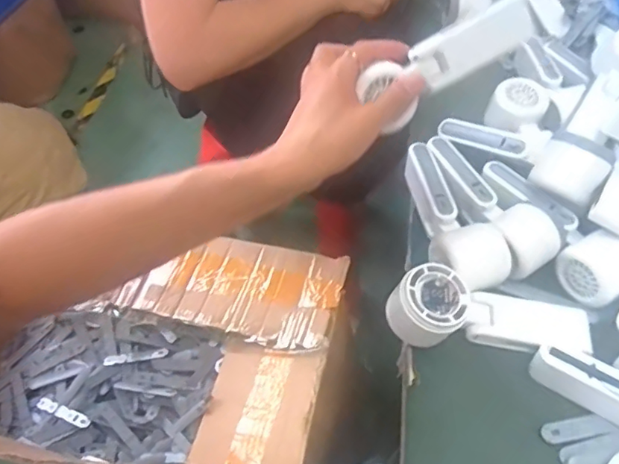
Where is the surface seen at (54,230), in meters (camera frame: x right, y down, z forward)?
(-0.172, -0.001, 0.350)

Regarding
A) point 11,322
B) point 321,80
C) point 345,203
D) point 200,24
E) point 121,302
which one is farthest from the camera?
point 345,203

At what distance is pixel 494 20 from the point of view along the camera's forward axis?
1.423 feet

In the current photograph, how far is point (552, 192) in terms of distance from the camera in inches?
18.90

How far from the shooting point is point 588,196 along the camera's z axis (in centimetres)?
46.4

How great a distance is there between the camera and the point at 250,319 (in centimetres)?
70.9

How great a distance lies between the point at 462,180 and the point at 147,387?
51.0 cm

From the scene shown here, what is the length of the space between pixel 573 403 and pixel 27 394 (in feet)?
2.318

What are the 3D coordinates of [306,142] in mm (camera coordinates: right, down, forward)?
(-3, -67, 391)

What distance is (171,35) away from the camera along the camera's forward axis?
571 millimetres

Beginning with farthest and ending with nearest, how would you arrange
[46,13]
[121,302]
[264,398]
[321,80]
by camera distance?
1. [46,13]
2. [121,302]
3. [264,398]
4. [321,80]

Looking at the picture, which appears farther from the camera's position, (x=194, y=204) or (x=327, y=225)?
(x=327, y=225)

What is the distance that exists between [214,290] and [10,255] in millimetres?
414

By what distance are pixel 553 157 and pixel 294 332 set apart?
38.1 cm

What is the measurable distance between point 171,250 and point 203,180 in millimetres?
66

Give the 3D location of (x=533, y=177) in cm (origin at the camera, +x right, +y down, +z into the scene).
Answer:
(21.1, -5.1, 48.8)

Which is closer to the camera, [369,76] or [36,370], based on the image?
[369,76]

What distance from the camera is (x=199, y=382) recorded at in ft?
2.327

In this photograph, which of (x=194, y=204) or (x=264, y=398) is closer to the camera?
(x=194, y=204)

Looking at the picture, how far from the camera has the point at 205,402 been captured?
0.661 m

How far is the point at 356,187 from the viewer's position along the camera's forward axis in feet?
2.734

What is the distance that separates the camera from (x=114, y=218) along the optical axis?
36.4cm

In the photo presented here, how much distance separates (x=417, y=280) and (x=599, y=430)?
0.177 meters
